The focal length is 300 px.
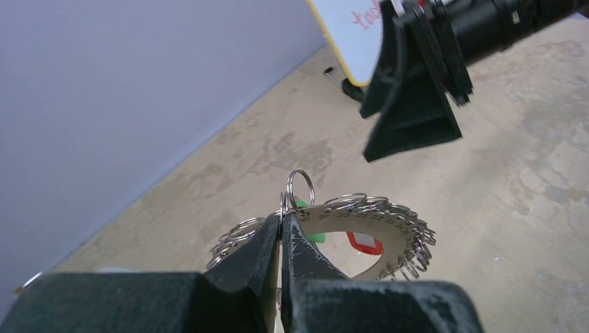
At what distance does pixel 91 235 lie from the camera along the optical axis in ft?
2.126

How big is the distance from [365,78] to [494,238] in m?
0.362

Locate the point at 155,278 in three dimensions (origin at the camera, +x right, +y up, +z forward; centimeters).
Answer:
(-1.6, -1.2, 3.3)

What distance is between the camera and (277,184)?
1.813 feet

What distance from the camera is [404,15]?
0.192m

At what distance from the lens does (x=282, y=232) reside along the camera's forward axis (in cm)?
11.8

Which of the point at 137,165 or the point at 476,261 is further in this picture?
the point at 137,165

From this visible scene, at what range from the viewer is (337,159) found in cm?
54.0

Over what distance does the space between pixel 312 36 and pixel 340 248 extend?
63.0cm

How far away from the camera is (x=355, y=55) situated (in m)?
0.582

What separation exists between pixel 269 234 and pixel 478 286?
1.116ft

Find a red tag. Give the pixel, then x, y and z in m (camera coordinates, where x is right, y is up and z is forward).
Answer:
(364,243), at (0.041, -0.047, 0.189)

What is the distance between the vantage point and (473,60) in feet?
0.760

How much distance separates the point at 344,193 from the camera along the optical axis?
489mm

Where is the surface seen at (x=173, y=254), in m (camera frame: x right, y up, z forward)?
(-0.222, -0.152, 0.528)

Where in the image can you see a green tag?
(314, 236)

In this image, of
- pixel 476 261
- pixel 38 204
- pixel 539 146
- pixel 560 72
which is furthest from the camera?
pixel 38 204

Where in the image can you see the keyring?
[390, 220]

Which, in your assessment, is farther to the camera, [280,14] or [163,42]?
[280,14]

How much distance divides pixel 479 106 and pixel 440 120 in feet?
1.130
